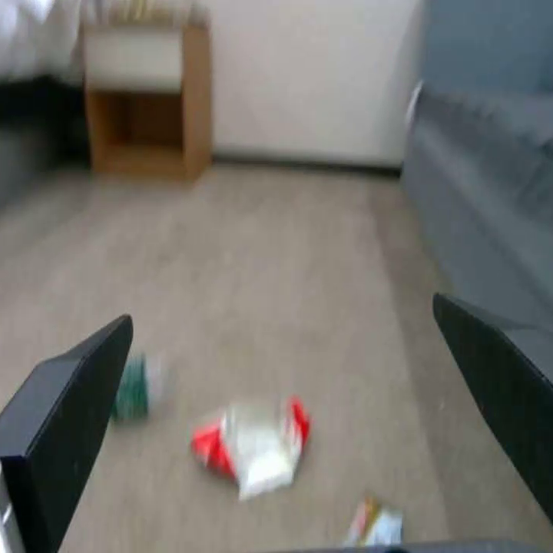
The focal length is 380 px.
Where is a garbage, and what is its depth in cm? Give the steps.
Position in the image: (253, 444)
Edges: (240, 403), (269, 490)
Apparent size = √((269 − 240)² + (490 − 403)²) = 92 px
Physical size ≈ 12.3 cm
Distance from the camera = focal length × physical size ÷ apparent size = 380 × 12.3 ÷ 92 = 50.8 cm
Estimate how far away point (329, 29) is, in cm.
147.5
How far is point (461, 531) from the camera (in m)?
0.430
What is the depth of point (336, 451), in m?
0.504
